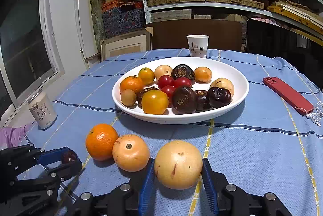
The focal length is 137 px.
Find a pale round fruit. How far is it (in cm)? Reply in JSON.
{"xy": [178, 164], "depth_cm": 10.3}
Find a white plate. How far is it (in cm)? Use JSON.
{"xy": [241, 86], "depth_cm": 22.0}
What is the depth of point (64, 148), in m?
0.147
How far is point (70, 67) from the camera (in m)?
0.957
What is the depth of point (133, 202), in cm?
6.7
